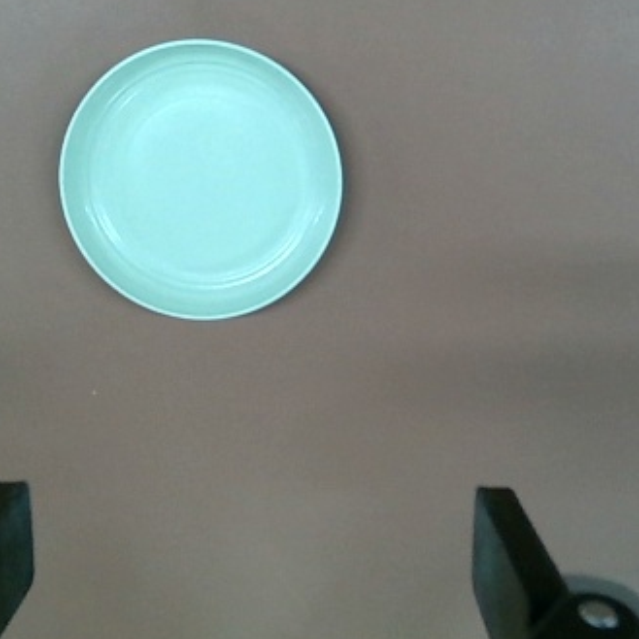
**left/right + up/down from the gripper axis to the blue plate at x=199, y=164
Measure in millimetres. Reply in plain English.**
Adjust 66 mm to the left and 63 mm up.

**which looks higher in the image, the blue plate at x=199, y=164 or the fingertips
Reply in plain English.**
The blue plate at x=199, y=164 is higher in the image.

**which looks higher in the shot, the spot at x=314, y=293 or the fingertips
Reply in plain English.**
The spot at x=314, y=293 is higher in the shot.

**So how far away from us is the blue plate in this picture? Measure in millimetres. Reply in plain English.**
The depth is 548 mm.

